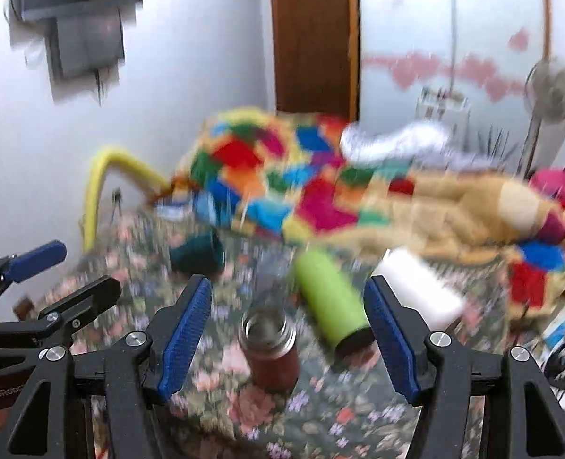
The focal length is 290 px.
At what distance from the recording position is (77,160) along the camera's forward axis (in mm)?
1147

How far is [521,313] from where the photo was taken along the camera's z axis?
476 millimetres

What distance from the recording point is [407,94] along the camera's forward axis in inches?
73.50

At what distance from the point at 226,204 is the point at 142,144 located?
3.496 ft

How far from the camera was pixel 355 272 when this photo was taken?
1.608ft

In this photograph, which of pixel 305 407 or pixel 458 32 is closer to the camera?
pixel 305 407

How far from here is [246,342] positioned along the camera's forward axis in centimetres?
27.6

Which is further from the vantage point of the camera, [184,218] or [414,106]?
[414,106]

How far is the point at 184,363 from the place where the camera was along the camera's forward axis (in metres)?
0.081

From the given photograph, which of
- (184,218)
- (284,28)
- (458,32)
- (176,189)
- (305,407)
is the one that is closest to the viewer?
(305,407)

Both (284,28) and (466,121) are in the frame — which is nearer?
(466,121)

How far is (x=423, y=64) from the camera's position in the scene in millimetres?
1690

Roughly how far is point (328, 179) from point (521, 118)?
189.4cm

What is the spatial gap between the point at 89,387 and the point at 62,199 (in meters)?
1.459

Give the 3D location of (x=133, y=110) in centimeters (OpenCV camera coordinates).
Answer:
(-84.7, -65.9, 140.6)

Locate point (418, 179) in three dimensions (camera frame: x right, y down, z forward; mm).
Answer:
(411, -147, 806)

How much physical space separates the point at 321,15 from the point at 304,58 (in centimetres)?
48.5

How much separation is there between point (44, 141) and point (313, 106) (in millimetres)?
2495

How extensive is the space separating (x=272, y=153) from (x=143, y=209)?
0.485 meters

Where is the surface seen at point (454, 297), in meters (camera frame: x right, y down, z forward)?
(0.220, 0.091, 0.323)

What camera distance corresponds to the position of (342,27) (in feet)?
7.291

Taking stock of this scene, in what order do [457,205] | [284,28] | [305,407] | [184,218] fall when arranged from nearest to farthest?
[305,407] → [457,205] → [184,218] → [284,28]

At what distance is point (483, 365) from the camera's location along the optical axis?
63mm
